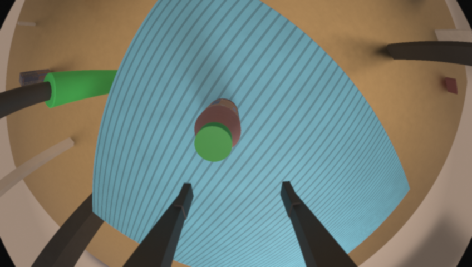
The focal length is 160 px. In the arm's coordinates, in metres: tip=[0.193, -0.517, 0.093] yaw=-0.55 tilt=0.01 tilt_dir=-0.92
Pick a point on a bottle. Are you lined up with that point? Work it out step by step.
Bottle: at (215, 133)
Where the gripper would land: (234, 129)
Offset right in the image ≈ -0.015 m
Offset up in the image ≈ 0.036 m (measured in the arm's xy plane; from this camera angle, the point appears below the landing spot)
Image right, in the arm's axes = (cos(yaw), sin(yaw)) = (cos(-0.55), sin(-0.55)) = (0.853, -0.523)
Image up, in the arm's axes = (-sin(yaw), cos(yaw)) = (0.523, 0.853)
Move = offset right × image right + offset up × image up = -0.015 × (0.853, -0.523) + 0.036 × (0.523, 0.853) = (0.006, 0.039) m
New position = tip + move = (0.193, -0.517) + (0.006, 0.039) = (0.199, -0.478) m
Length of the move = √(0.006² + 0.039²) = 0.039 m
Lined up (within 0.02 m)? 0.039 ≥ 0.02, so no
